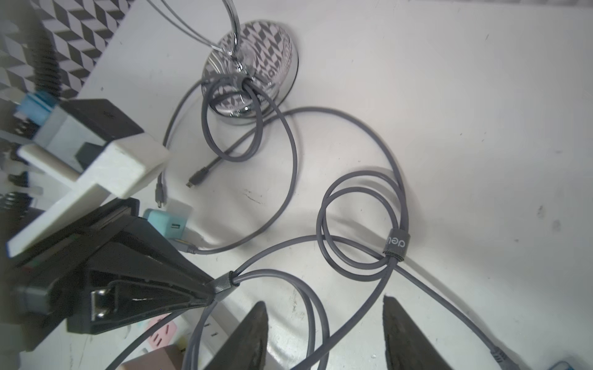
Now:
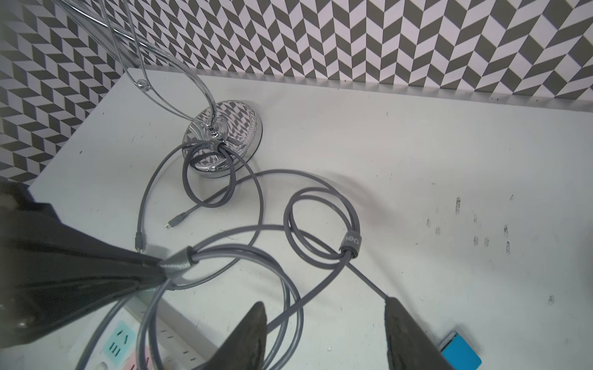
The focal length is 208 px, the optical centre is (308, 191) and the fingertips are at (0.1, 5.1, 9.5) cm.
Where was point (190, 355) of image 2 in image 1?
[217, 336]
